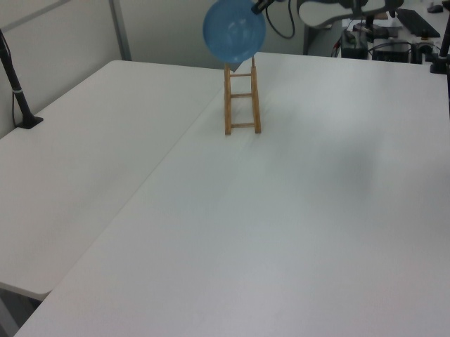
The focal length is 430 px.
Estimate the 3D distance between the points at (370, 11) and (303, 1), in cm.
16.2
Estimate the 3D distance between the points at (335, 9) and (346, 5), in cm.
2.9
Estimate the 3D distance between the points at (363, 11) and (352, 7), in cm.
2.6
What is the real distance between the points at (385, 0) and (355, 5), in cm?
6.7
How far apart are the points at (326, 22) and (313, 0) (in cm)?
6.3
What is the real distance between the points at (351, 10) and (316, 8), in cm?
8.5
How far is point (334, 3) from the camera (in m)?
1.01
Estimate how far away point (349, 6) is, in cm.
99.3
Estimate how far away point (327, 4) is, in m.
1.02
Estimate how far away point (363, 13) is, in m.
0.99
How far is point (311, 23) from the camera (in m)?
1.07
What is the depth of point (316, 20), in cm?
105.3
